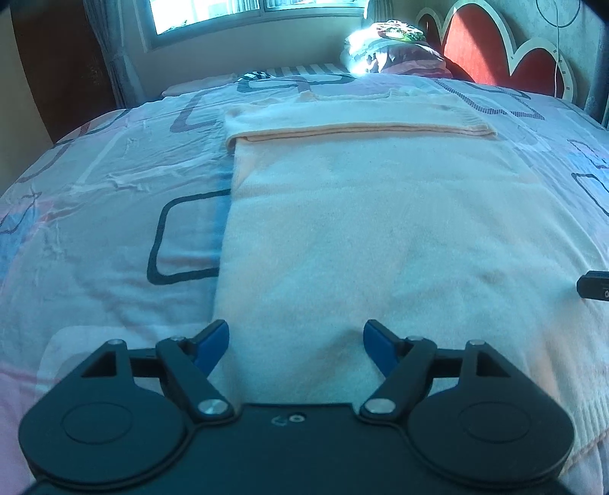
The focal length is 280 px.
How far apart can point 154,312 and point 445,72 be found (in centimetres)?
169.6

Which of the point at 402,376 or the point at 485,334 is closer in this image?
the point at 402,376

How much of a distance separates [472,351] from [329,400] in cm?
8.0

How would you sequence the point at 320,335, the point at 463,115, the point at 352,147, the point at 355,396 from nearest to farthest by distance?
the point at 355,396 < the point at 320,335 < the point at 352,147 < the point at 463,115

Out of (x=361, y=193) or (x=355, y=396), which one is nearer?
(x=355, y=396)

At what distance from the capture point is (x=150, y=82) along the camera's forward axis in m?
1.606

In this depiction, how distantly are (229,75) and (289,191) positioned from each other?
6.045 ft

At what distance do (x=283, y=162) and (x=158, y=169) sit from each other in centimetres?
16.9

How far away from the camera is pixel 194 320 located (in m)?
0.173

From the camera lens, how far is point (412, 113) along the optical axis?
1.145 feet

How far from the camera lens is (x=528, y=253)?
0.590 feet

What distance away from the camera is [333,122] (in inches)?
12.64

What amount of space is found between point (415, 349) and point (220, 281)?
133 mm

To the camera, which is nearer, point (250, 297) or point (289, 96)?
point (250, 297)

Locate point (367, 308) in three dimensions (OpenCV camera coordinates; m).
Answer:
(0.042, 0.031, 0.168)

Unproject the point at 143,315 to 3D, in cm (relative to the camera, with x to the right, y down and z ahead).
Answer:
(-11.0, 4.0, 17.8)

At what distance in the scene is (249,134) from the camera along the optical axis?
319 millimetres

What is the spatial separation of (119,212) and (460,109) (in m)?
0.504

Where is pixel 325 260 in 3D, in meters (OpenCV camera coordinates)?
(0.019, 0.002, 0.196)

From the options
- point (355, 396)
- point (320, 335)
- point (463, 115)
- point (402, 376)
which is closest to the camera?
point (402, 376)

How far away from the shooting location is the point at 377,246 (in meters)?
0.200

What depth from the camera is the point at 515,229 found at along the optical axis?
199 mm

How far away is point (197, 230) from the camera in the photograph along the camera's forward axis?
0.763 feet
